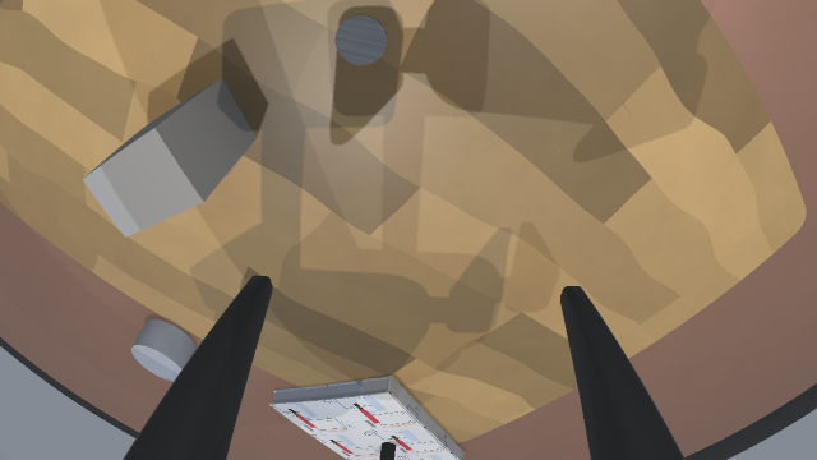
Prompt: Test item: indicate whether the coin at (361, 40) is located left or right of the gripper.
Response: left

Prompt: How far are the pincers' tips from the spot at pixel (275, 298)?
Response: 14.4 cm

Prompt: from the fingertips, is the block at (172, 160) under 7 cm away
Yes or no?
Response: no

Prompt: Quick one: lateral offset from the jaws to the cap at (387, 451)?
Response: left 2.4 cm

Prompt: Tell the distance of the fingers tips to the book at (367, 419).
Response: 22.9 cm

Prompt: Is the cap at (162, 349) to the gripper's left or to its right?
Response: left

